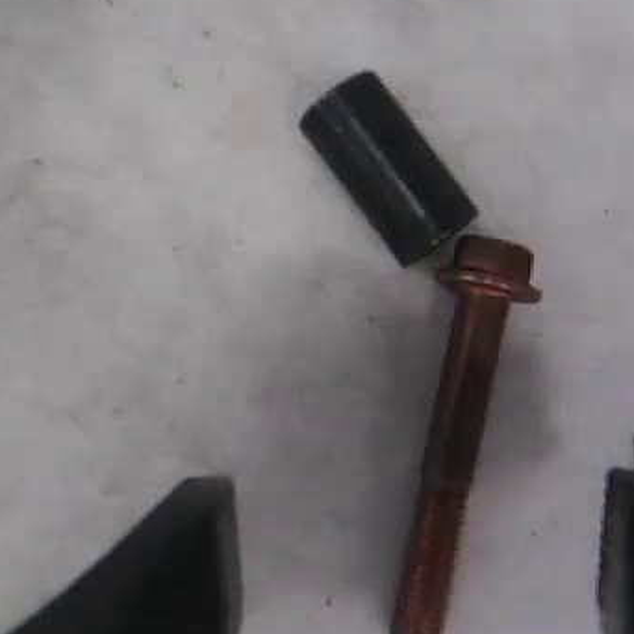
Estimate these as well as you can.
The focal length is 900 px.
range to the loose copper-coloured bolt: 16.3 centimeters.
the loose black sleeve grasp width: 1.7 centimeters.
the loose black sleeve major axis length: 3.4 centimeters.
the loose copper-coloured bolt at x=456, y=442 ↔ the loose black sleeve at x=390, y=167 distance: 5.1 centimeters.
